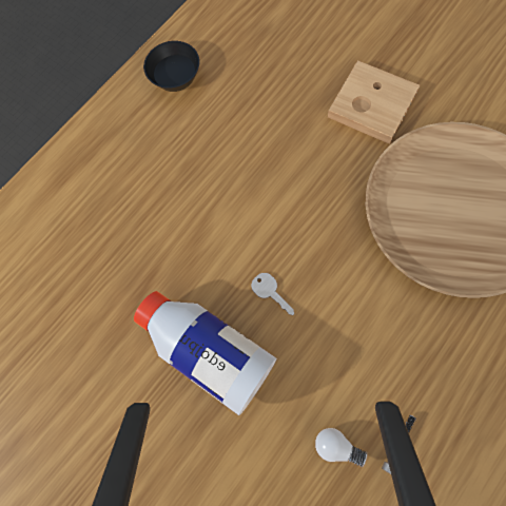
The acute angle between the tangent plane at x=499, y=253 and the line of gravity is 90°.
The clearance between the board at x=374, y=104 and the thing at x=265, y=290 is 16 centimeters.
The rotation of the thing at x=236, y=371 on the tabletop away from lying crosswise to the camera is 35°.
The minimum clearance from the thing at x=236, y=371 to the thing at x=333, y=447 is 6 centimeters.
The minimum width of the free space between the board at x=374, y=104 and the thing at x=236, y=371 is 22 centimeters.
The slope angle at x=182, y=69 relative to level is 0°.
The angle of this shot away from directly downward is 18°.
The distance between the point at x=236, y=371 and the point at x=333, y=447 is 9 centimeters.
